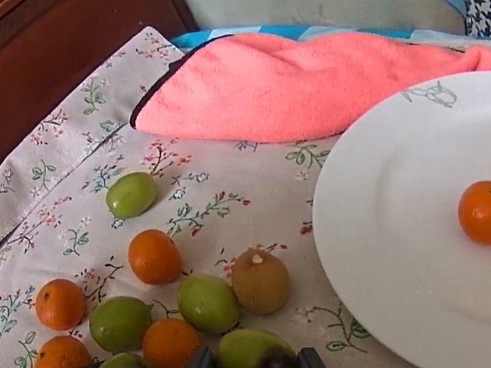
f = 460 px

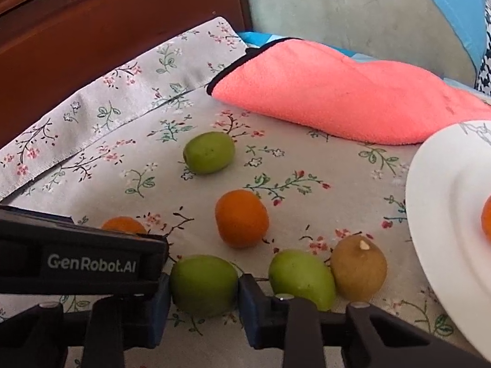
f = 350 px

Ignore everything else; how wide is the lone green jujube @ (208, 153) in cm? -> 3.6
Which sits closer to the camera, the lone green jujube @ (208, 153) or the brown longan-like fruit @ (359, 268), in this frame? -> brown longan-like fruit
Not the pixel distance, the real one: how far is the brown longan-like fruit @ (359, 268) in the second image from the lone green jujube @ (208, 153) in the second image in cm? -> 12.7
